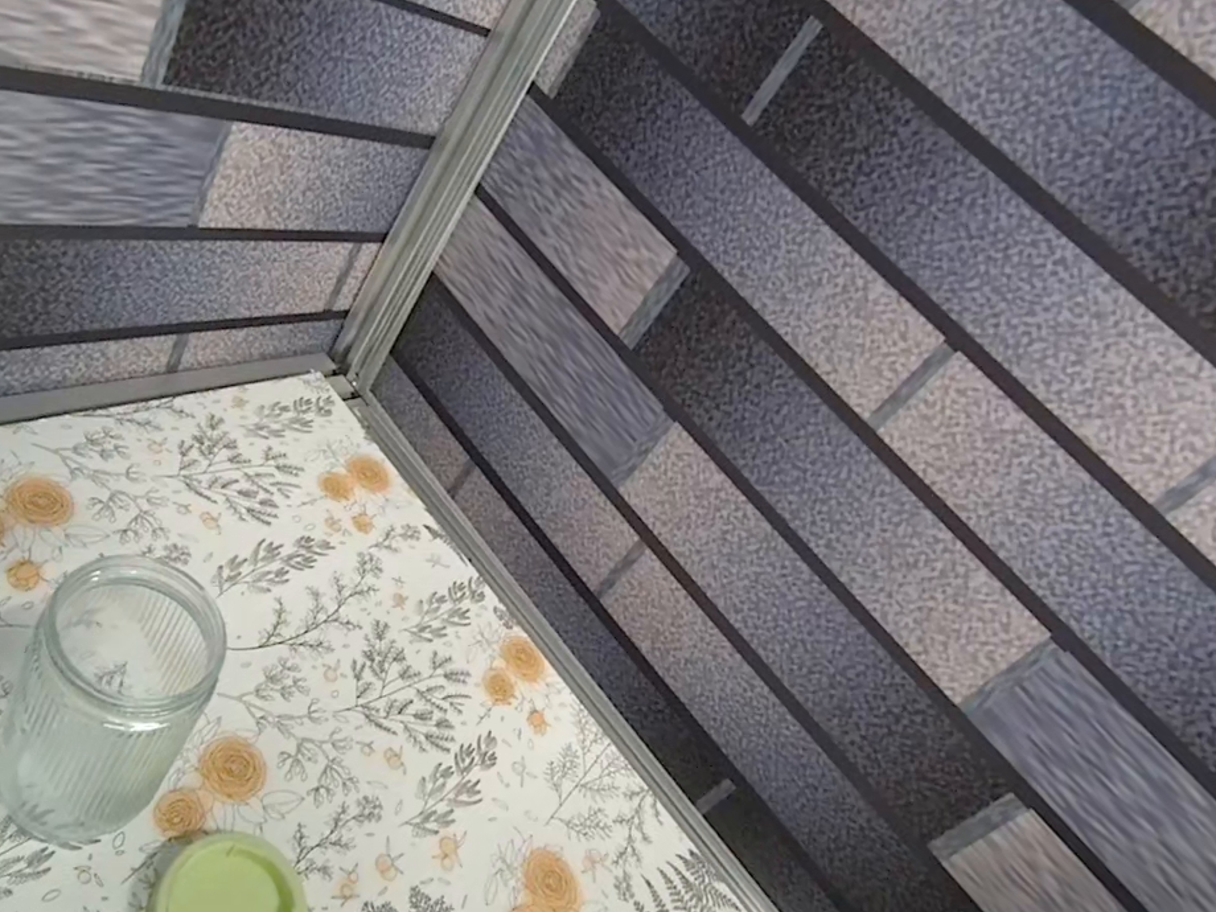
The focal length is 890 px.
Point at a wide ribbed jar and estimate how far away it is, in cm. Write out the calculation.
Pixel: (119, 670)
Endpoints: (30, 833), (173, 567)
Span in pixels = √((173 − 30)² + (833 − 567)²) = 302 px
Physical span ≈ 13.4 cm
Distance = focal length × physical span ÷ span in pixels = 890 × 13.4 ÷ 302 = 39.5 cm
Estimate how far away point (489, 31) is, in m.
0.71
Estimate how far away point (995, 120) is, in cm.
54.5
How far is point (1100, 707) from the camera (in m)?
0.58
